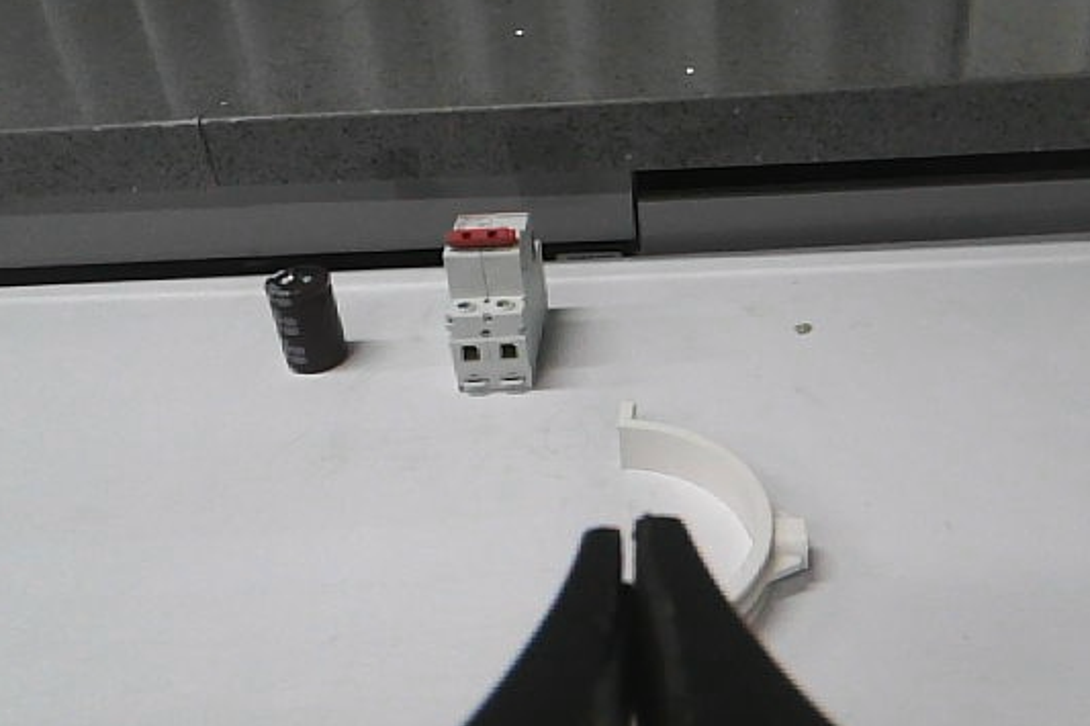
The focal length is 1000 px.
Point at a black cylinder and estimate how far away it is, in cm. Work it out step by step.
Pixel: (301, 303)
Opposite edges: (293, 266), (320, 371)
Span in pixels = sqrt((320 - 293)^2 + (371 - 266)^2) = 108 px
Physical span: about 5.3 cm
Depth = focal length * physical span / span in pixels = 1000 * 5.3 / 108 = 49.1 cm
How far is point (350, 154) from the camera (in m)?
0.546
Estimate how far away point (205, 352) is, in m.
0.517
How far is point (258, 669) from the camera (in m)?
0.335
